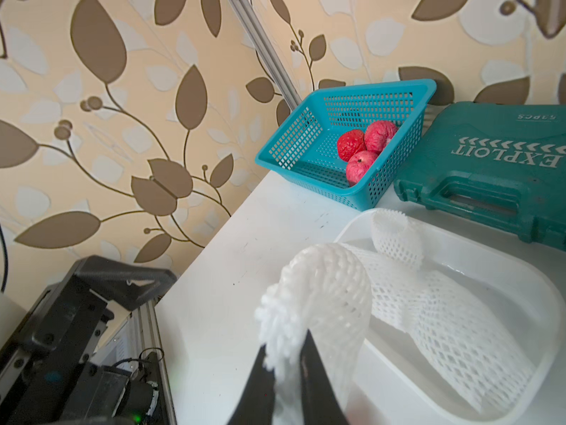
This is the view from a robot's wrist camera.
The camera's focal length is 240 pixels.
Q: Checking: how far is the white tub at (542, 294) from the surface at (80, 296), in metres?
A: Around 0.441 m, point to point.
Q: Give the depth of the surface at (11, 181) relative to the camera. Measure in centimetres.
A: Its depth is about 51.5 cm.
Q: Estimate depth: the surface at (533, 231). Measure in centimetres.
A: Around 27.6 cm.
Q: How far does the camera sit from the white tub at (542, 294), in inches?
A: The depth is 9.2 in.
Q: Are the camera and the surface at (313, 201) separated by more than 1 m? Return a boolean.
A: false
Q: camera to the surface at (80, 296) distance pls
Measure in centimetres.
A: Depth: 22.0 cm.
